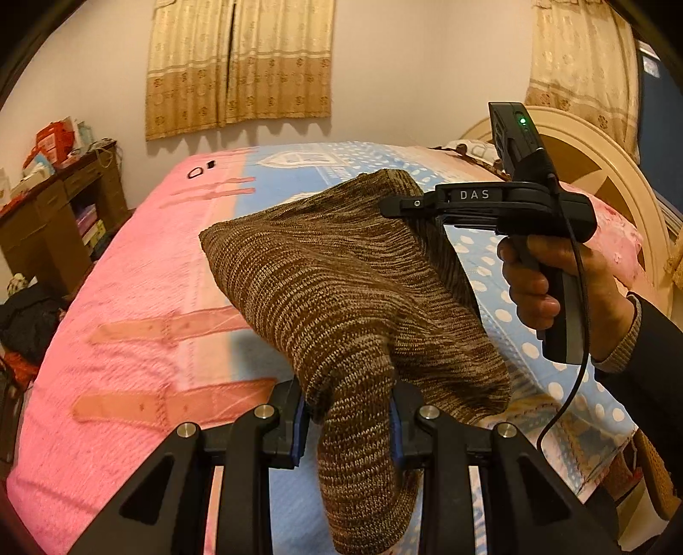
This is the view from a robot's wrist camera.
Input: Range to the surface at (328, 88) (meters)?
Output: 1.625 meters.
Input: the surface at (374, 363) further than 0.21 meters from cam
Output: No.
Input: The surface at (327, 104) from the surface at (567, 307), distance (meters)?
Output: 2.226 meters.
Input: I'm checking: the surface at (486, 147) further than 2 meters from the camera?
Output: No.
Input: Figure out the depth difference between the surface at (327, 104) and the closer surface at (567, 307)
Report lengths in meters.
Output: 1.574 meters.
